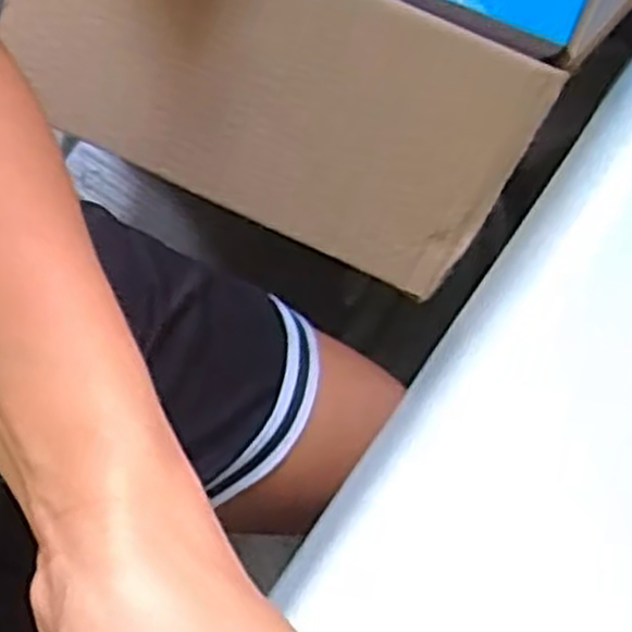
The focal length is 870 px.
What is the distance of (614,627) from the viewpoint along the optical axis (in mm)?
339

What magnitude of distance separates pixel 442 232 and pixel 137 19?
208 mm

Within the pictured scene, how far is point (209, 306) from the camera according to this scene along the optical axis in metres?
0.47

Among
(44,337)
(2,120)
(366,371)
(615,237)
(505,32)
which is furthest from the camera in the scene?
(366,371)

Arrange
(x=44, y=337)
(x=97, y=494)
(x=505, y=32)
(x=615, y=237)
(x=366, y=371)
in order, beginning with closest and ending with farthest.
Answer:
(x=97, y=494) → (x=44, y=337) → (x=615, y=237) → (x=505, y=32) → (x=366, y=371)

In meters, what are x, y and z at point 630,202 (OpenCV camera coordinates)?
(0.113, -0.042, 0.341)

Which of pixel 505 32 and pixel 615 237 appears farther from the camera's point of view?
pixel 505 32

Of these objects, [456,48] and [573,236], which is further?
[456,48]

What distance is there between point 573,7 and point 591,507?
0.27m

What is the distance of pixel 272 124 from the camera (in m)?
0.48

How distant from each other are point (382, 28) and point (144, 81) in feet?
0.45

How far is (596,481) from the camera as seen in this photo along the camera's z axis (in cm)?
35.0

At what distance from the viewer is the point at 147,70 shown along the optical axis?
1.592ft

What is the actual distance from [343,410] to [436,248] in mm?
108

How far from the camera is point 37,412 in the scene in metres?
0.21

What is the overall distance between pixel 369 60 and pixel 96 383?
1.003 feet

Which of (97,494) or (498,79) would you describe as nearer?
(97,494)

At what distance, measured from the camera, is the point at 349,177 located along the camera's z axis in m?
0.49

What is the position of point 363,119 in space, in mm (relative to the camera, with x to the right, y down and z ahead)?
(25, -107, 477)

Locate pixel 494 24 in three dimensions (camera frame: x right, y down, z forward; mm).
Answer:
(90, -150, 462)

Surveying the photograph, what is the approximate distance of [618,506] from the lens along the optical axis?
13.66 inches

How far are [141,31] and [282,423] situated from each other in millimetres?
233

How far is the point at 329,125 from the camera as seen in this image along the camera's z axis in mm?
480
